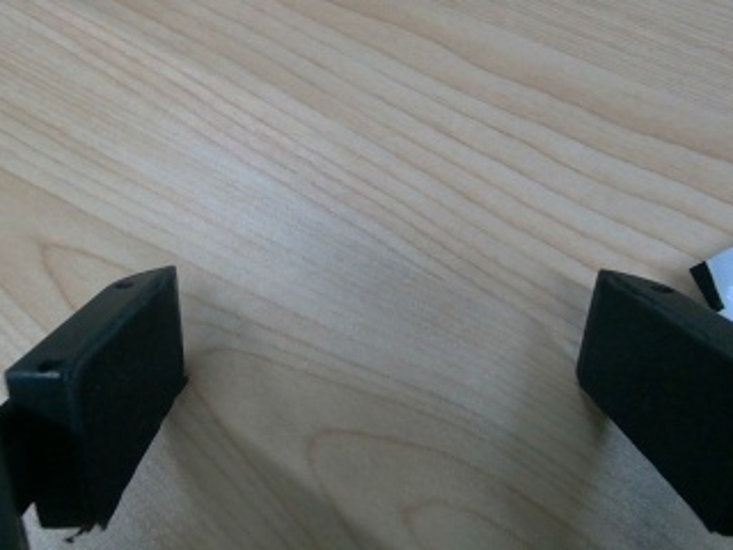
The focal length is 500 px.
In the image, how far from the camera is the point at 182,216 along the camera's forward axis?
116 mm

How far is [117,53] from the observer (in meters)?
0.14

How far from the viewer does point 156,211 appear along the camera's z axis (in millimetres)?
116

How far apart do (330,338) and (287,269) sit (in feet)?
0.06

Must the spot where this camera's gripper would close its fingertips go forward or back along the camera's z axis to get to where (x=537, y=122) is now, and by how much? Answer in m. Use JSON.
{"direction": "forward", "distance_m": 0.023}

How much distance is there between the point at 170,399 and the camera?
90mm

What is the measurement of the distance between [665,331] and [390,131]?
0.08 m

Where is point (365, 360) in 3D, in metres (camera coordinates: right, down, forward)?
(0.000, 0.018, 0.102)

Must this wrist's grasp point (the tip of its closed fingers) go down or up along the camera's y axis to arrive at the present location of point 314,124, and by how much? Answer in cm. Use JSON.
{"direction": "up", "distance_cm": 4.6}

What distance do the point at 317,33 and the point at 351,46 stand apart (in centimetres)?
1.2

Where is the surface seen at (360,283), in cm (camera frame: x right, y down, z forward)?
(-0.1, 0.2, 11.1)

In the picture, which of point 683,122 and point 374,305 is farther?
point 683,122

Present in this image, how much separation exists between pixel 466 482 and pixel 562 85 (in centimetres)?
11.0

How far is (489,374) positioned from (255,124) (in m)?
0.09

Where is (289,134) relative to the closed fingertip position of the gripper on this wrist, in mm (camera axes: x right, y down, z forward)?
(-21, -43, 17)

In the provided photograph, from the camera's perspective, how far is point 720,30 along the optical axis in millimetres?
157

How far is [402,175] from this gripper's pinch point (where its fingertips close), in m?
0.04

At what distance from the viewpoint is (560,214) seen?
122 mm

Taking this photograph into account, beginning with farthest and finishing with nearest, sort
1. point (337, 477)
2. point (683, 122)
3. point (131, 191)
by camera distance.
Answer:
1. point (683, 122)
2. point (131, 191)
3. point (337, 477)

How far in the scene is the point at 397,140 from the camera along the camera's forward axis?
0.13m

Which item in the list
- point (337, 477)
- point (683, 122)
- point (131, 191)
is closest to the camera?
point (337, 477)

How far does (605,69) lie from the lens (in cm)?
14.7

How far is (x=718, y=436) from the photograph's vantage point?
66 millimetres

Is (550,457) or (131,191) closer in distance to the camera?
(550,457)

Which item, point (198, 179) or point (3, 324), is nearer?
point (3, 324)

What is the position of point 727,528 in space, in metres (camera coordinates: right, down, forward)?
(0.045, 0.032, 0.066)

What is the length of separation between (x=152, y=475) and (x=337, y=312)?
0.157 feet
